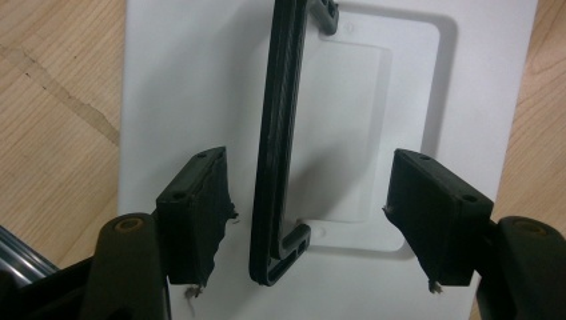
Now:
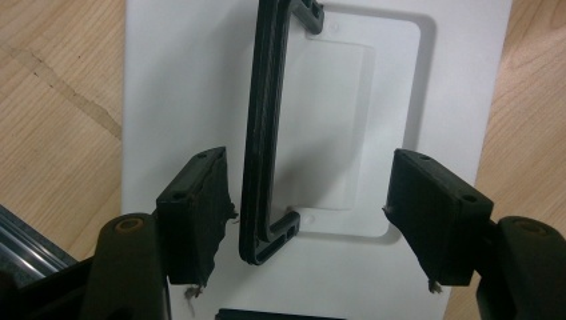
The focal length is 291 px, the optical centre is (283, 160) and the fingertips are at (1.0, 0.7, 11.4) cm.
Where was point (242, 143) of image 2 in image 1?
[254, 151]
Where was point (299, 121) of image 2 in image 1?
[312, 127]
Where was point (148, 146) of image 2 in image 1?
[148, 152]
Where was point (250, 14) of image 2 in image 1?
[262, 11]
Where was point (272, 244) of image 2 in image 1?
[284, 261]
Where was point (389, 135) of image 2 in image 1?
[405, 142]
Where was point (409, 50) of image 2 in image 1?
[427, 52]
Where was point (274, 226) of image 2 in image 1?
[285, 240]
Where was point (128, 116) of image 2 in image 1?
[127, 119]
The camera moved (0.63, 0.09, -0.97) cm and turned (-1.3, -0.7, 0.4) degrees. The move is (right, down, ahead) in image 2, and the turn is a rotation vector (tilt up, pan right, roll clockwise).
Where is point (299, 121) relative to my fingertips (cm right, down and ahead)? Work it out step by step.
Same point in image 1: (312, 127)
Lens distortion: small
With the camera's turn undone = (312, 127) rotated by (1.3, 0.7, -0.4) degrees = (315, 120)
Shift in x = 315 − 299 = 16 px
Pixels from centre = 315 − 283 = 32 px
Depth = (focal length × move right − pixels from centre × move ahead) / shift = (291 × 0.63 − 32 × (-0.97)) / 16 = (183.33 − (-31.04)) / 16 = 214.37 / 16 = 13.4 cm
Right of the camera = (x − centre x) × depth / focal length = (299 − 283) × 13.4 / 291 = 0.7 cm
Down from the camera = (y − centre y) × depth / focal length = (121 − 160) × 13.4 / 291 = -1.8 cm
Offset = (right, down, depth) − fingertips = (0.7, -1.8, 13.4) − (1.0, 0.7, 11.4) = (-0.3, -2.5, 2.0) cm
Is that point where the fingertips would close? no
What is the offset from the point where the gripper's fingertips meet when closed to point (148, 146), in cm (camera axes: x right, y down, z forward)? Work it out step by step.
Same point in image 1: (148, 152)
Lens distortion: small
With the camera's turn undone = (148, 152) rotated by (1.3, 0.7, -0.4) degrees = (152, 146)
Shift in x = 152 − 148 = 4 px, too small to triangulate
Depth ≈ 14.3 cm
Right of the camera = (x − centre x) × depth / focal length = (148 − 283) × 14.3 / 291 = -6.6 cm
Down from the camera = (y − centre y) × depth / focal length = (146 − 160) × 14.3 / 291 = -0.7 cm
Offset = (right, down, depth) − fingertips = (-6.6, -0.7, 14.3) − (1.0, 0.7, 11.4) = (-7.6, -1.4, 2.9) cm
Is that point where the fingertips would close? no
